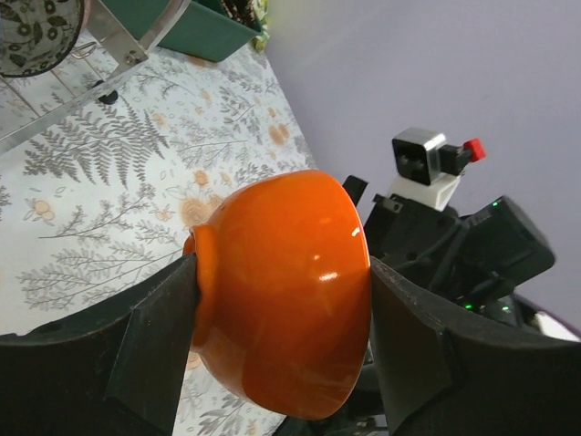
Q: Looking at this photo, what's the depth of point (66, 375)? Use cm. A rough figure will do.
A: 6 centimeters
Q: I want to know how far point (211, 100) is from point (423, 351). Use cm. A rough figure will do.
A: 48 centimeters
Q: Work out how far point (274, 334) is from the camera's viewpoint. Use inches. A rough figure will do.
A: 5 inches
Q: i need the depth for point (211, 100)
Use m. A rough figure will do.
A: 0.50 meters
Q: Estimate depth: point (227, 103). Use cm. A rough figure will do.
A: 53 centimeters
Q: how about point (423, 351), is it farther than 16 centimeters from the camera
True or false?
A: False
